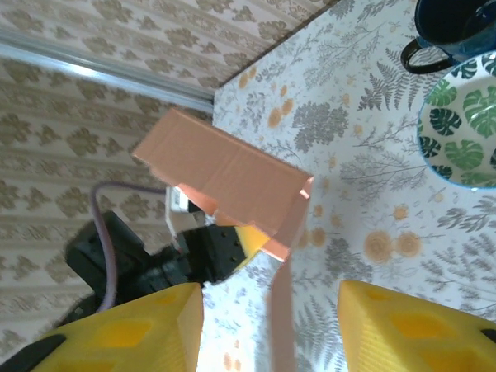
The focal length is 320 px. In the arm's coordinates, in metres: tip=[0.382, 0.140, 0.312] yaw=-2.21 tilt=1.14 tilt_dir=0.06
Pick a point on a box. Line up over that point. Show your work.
Box: at (224, 178)
Going straight down, the gripper lands: right of the picture
Offset right in the picture: about -0.071 m
Offset up in the picture: about 0.060 m
Picture right, in the arm's axes = (cos(yaw), sin(yaw)) = (cos(-2.21), sin(-2.21)) = (-0.597, -0.803)
Picture up, in the arm's axes = (-sin(yaw), cos(yaw)) = (0.803, -0.597)
Move = offset right * picture right + offset up * picture up = -0.071 * (-0.597, -0.803) + 0.060 * (0.803, -0.597) = (0.091, 0.021) m
Target = tip + move = (0.382, 0.140) + (0.091, 0.021) = (0.473, 0.161) m
Length of the move = sqrt(0.091^2 + 0.021^2) = 0.093 m
Lined up before the move (within 0.02 m)? 0.093 >= 0.02, so no
